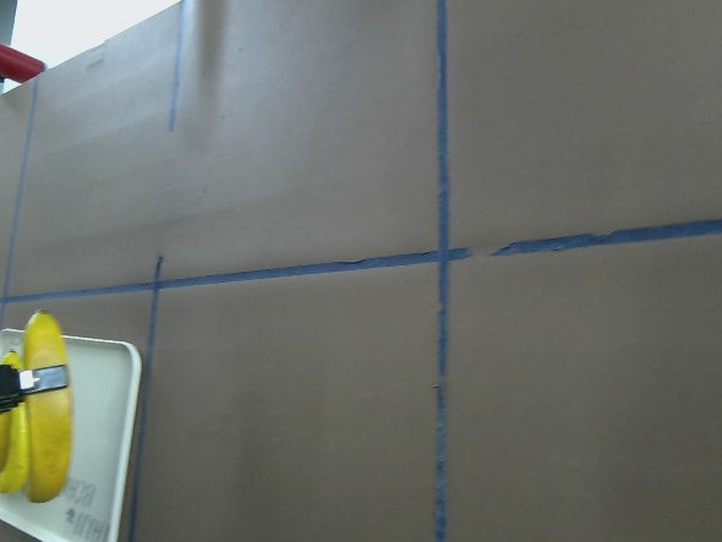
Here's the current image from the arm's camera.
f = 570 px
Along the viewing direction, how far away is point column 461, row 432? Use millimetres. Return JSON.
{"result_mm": 458}

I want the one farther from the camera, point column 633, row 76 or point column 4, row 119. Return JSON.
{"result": "point column 4, row 119"}

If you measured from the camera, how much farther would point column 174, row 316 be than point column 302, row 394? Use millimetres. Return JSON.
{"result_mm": 129}

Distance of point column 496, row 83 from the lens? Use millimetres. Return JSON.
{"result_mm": 489}

